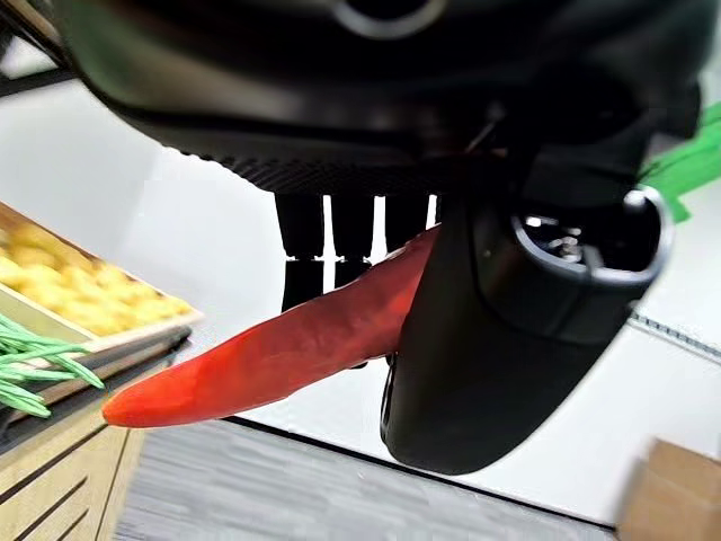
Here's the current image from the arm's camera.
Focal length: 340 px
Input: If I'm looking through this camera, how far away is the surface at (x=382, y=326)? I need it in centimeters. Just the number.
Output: 8.8
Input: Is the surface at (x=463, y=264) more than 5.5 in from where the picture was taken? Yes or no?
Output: No.
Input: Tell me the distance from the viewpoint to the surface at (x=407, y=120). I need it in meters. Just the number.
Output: 0.048
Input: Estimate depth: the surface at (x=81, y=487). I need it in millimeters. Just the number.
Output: 518
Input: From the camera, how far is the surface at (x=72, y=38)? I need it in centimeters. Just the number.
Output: 4.3
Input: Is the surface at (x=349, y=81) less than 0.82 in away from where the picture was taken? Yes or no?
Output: No.
